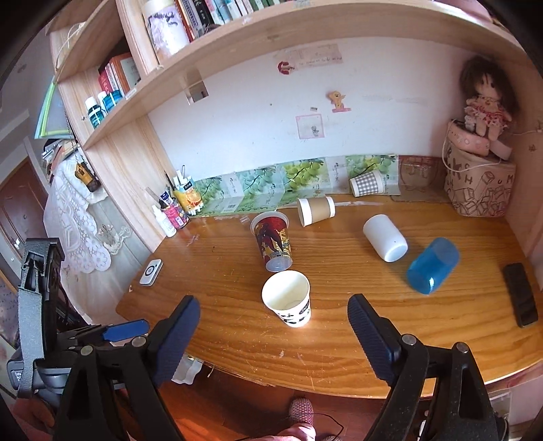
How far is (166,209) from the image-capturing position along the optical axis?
25.83 inches

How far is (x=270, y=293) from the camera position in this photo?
31.7 centimetres

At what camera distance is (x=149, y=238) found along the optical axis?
2.105 ft

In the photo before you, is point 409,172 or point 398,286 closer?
point 398,286

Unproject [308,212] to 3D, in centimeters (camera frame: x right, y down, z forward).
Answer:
(7.7, -6.2, 47.7)

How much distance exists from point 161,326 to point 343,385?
0.28m

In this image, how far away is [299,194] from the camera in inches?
25.15

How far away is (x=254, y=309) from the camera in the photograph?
38.7 cm

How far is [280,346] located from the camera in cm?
31.8

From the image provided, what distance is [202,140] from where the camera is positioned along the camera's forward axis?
61.4 centimetres

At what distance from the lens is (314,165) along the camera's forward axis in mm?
582

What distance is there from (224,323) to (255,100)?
0.56 meters

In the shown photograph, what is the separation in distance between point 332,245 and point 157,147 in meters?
0.70

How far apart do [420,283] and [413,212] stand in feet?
0.78

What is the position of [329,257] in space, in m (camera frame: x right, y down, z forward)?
(0.114, 0.037, 0.427)

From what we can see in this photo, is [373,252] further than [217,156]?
No

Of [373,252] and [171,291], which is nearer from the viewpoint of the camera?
[373,252]

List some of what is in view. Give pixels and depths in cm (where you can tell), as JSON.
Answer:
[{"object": "white cup", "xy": [385, 237], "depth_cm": 35.2}, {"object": "checked cup", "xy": [367, 183], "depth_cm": 49.7}, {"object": "black remote", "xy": [520, 293]}, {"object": "brown paper cup", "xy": [316, 210], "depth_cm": 48.1}, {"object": "blue plastic cup", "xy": [433, 265], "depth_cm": 27.4}, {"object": "wooden desk", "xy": [339, 326], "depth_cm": 31.4}]
